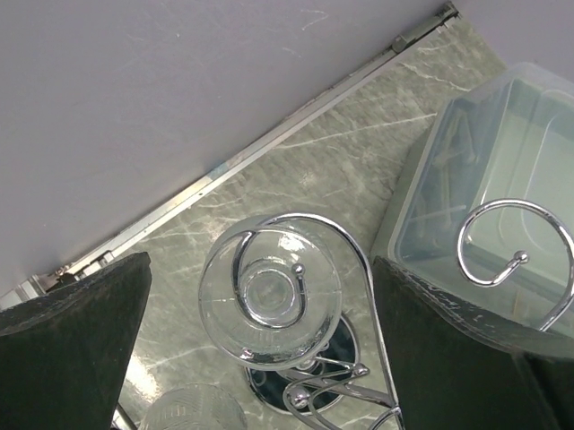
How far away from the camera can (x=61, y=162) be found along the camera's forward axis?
273 mm

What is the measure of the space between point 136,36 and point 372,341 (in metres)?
0.428

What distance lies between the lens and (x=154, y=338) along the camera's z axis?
1.497 feet

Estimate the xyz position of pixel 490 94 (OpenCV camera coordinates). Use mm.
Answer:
(193, -115, 371)

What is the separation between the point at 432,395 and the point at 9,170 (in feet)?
0.890

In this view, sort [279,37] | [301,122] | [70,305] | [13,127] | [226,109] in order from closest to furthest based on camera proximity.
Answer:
1. [70,305]
2. [13,127]
3. [279,37]
4. [226,109]
5. [301,122]

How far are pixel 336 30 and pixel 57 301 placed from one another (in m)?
0.387

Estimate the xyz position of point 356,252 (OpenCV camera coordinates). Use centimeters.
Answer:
(9.1, 4.9, 51.1)

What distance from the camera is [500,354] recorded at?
6.4cm

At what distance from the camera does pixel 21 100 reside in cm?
20.0

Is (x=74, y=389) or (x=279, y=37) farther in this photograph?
(x=279, y=37)

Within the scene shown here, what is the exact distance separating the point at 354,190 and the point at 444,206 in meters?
0.181

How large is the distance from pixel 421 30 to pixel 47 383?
2.169ft

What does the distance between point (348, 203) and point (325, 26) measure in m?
0.227

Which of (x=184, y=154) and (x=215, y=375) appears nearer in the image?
(x=184, y=154)

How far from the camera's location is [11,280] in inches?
16.13

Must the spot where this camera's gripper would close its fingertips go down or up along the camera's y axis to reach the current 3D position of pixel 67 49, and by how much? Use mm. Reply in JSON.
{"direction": "up", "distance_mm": 102}

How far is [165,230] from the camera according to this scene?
1.574ft

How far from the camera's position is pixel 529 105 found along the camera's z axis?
338mm

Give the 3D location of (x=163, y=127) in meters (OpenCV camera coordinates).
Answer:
(-0.107, -0.076, 0.332)

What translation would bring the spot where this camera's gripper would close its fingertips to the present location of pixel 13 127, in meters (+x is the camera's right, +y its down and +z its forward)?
(-0.144, -0.068, 0.063)

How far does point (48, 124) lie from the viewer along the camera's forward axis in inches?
9.09

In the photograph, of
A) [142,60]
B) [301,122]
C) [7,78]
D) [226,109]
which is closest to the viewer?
[7,78]

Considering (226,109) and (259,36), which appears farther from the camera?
(226,109)

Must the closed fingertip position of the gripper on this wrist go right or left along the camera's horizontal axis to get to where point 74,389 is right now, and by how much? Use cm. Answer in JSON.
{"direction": "left", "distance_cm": 4.2}

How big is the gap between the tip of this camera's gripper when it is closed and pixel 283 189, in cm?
36.5

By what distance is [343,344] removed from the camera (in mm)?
471
